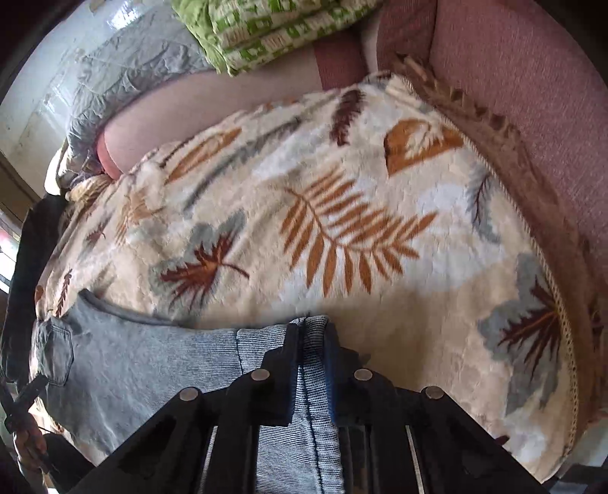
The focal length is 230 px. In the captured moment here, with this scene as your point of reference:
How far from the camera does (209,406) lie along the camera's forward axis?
0.065 m

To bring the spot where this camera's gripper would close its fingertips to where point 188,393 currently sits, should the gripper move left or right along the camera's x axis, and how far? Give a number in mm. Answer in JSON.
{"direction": "left", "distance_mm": 42}

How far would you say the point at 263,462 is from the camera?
0.127 metres

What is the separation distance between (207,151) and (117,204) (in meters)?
0.254

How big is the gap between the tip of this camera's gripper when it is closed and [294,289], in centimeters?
7.8

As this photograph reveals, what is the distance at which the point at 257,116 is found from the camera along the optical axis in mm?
392

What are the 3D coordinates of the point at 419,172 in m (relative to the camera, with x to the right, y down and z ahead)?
(0.130, -0.112, 0.235)

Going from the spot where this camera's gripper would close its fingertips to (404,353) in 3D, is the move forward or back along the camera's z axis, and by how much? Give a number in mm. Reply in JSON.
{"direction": "forward", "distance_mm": 28}

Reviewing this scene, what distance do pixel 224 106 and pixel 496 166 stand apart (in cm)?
54.4

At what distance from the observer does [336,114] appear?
322 millimetres

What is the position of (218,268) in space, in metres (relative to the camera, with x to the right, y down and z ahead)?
(-0.093, 0.001, 0.231)

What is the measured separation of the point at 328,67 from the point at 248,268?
1.547 ft

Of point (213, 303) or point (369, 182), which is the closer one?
point (213, 303)

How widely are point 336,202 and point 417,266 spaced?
0.107 metres

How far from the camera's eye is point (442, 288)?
0.569ft

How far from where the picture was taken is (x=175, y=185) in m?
0.335

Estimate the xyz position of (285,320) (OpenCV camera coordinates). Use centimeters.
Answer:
(-1.9, 4.4, 19.1)

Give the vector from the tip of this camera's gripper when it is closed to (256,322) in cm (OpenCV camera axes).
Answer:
(-4.5, 1.1, 6.7)

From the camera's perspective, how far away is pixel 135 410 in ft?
0.533

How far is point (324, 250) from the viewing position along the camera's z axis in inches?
8.53

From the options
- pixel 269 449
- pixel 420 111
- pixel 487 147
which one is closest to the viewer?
pixel 269 449

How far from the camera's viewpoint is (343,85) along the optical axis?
1.323ft

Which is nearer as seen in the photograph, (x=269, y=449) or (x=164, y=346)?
(x=269, y=449)

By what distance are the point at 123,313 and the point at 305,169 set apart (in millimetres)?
304

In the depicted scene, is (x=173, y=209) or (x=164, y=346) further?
(x=173, y=209)

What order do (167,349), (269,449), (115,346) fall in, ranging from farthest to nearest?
1. (115,346)
2. (167,349)
3. (269,449)

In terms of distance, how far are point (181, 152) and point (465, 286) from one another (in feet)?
1.777
